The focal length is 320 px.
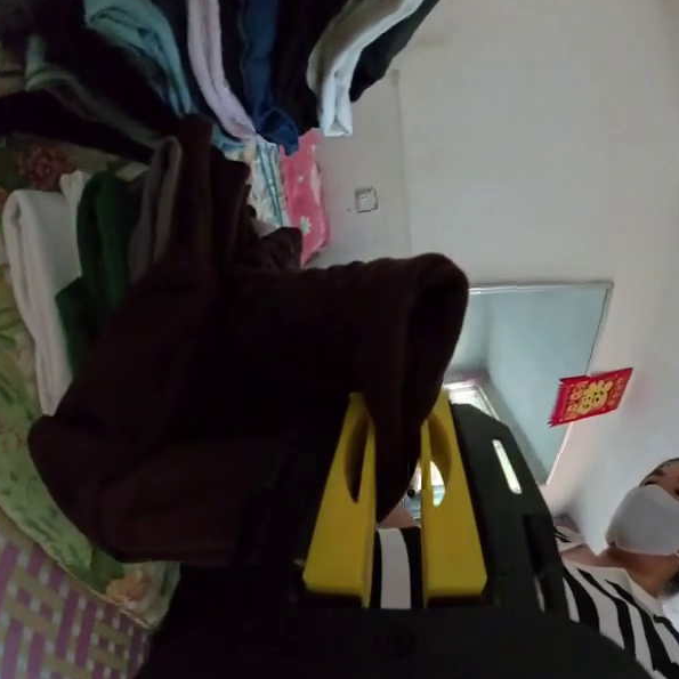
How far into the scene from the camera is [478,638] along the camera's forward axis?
0.118ft

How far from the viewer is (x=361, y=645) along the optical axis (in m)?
0.040

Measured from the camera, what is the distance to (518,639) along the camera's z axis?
0.110 ft

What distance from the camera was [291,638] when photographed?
4.2cm

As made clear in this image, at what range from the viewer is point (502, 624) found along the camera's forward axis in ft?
0.121

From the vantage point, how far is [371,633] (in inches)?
1.62

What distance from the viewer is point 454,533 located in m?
0.063

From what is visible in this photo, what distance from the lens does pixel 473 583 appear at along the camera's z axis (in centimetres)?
5.1

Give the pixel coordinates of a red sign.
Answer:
[590,396]
